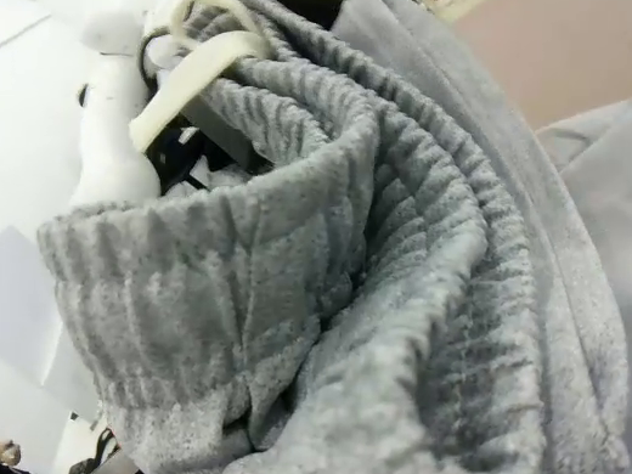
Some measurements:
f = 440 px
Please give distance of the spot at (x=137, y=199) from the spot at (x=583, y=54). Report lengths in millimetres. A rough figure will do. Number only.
577

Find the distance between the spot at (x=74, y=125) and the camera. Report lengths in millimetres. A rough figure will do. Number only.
2981

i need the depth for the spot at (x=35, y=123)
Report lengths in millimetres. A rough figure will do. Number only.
2703

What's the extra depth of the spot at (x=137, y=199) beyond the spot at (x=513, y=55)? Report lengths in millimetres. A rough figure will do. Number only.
137

